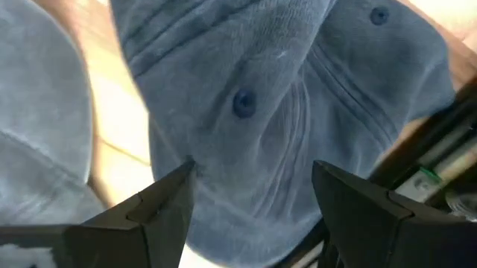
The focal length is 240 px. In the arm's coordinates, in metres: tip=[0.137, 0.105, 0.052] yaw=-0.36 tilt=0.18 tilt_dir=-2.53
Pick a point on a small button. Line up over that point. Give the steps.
Small button: pixel (246, 97)
Spot straight below the gripper: (261, 133)
Error right in the image ≈ -0.010 m
Error up in the image ≈ 0.021 m
Image right, in the arm's axes = (cos(yaw), sin(yaw)) = (cos(-0.36), sin(-0.36)) = (0.936, -0.352)
Image up, in the arm's axes = (-sin(yaw), cos(yaw)) = (0.352, 0.936)
Move = error right × image right + error up × image up = -0.010 × (0.936, -0.352) + 0.021 × (0.352, 0.936) = (-0.002, 0.023) m
New position = tip + move = (0.137, 0.105) + (-0.002, 0.023) = (0.135, 0.128) m
Length of the move = √((-0.002)² + 0.023²) = 0.023 m
Lined up to begin with (within 0.02 m)? 0.023 ≥ 0.02, so no
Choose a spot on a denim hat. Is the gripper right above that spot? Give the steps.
Denim hat: pixel (285, 83)
Spot straight below the gripper: (261, 133)
Error right in the image ≈ 0.012 m
Error up in the image ≈ 0.028 m
Image right, in the arm's axes = (cos(yaw), sin(yaw)) = (cos(-0.36), sin(-0.36)) = (0.936, -0.352)
Image up, in the arm's axes = (-sin(yaw), cos(yaw)) = (0.352, 0.936)
Move = error right × image right + error up × image up = 0.012 × (0.936, -0.352) + 0.028 × (0.352, 0.936) = (0.021, 0.022) m
New position = tip + move = (0.137, 0.105) + (0.021, 0.022) = (0.158, 0.127) m
Length of the move = √(0.021² + 0.022²) = 0.030 m
Lined up (within 0.02 m)? 0.030 ≥ 0.02, so no
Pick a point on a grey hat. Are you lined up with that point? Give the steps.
Grey hat: pixel (47, 196)
Spot straight below the gripper: (261, 133)
Error right in the image ≈ -0.146 m
Error up in the image ≈ -0.051 m
Image right, in the arm's axes = (cos(yaw), sin(yaw)) = (cos(-0.36), sin(-0.36)) = (0.936, -0.352)
Image up, in the arm's axes = (-sin(yaw), cos(yaw)) = (0.352, 0.936)
Move = error right × image right + error up × image up = -0.146 × (0.936, -0.352) + (-0.051) × (0.352, 0.936) = (-0.155, 0.004) m
New position = tip + move = (0.137, 0.105) + (-0.155, 0.004) = (-0.018, 0.109) m
Length of the move = √((-0.155)² + 0.004²) = 0.155 m
Lined up (within 0.02 m)? 0.155 ≥ 0.02, so no
